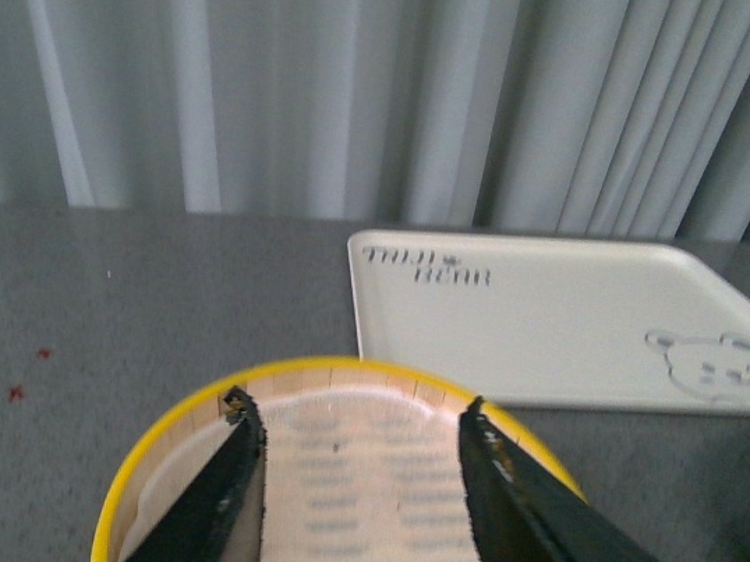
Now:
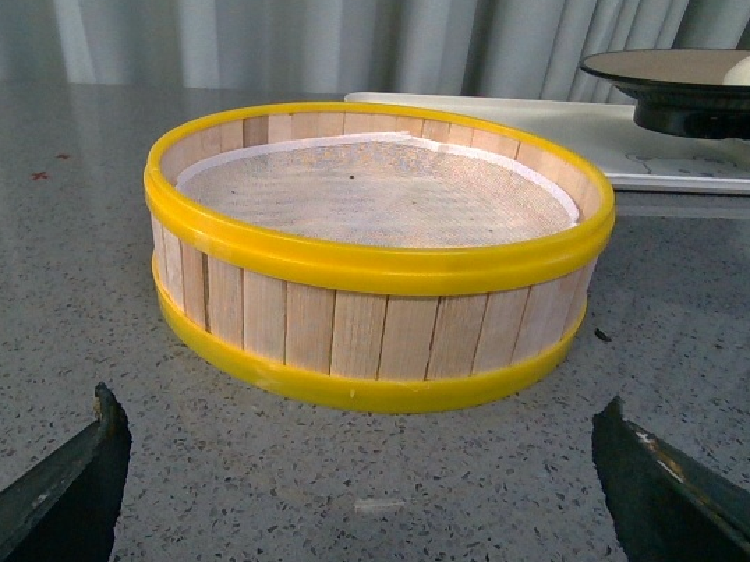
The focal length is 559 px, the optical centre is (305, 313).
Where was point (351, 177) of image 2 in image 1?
[336, 449]
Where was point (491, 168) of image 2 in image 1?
hidden
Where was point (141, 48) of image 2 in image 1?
[141, 171]
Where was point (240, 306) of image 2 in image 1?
out of view
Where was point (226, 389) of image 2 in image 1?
out of view
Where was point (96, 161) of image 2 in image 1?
[78, 362]
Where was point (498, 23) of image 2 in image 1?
[510, 157]
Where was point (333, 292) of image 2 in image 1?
out of view
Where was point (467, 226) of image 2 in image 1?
[453, 555]
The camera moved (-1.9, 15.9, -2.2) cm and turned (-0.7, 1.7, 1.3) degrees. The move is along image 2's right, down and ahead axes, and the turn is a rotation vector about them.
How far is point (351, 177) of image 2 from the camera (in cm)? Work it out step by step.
In image 1: (336, 449)
Lens distortion: small
Corrected for the turn = (336, 449) rotated by (0.7, -1.7, -1.3) degrees = (322, 441)
Parallax in y = 441 − 177 = 264 px
Pixels from centre = 441 − 313 = 128 px
Depth = (focal length × move down − pixels from centre × move ahead) / parallax = (559 × 15.9 − 128 × (-2.2)) / 264 = (8888.1 − (-281.6)) / 264 = 9169.7 / 264 = 34.7 cm
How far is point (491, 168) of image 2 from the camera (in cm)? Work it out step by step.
In image 1: hidden, so can't triangulate
Depth by eye ≈ 33.9 cm
